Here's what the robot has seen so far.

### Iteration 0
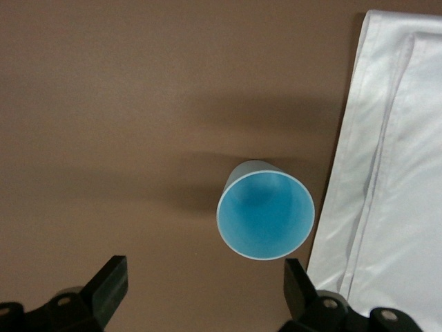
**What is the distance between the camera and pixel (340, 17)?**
Roughly 25.1 centimeters.

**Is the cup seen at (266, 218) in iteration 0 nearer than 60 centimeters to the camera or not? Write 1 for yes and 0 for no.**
1

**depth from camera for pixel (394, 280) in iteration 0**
The camera is 31.8 centimeters from pixel (394, 280) in iteration 0.


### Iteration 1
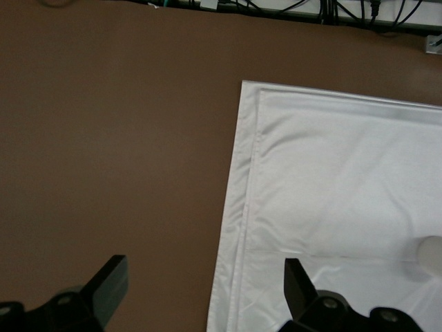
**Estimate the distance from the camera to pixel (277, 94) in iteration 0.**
Somewhere near 26.8 centimeters.

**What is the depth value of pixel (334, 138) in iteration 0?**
27.9 centimeters or so.

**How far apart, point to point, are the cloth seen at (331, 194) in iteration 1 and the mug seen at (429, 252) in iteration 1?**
Around 22.7 centimeters.

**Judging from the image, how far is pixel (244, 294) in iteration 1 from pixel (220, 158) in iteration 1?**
Straight line: 30.2 centimeters.

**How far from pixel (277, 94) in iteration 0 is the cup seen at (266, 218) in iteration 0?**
It's about 12.6 centimeters.

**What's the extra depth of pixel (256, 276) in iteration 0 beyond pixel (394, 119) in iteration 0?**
By about 4.9 centimeters.

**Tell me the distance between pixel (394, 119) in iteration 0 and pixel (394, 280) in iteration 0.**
Roughly 19.2 centimeters.

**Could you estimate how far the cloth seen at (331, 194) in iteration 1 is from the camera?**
Looks like 59.2 centimeters.

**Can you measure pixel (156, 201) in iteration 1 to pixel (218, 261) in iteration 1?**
I get 19.1 centimeters.

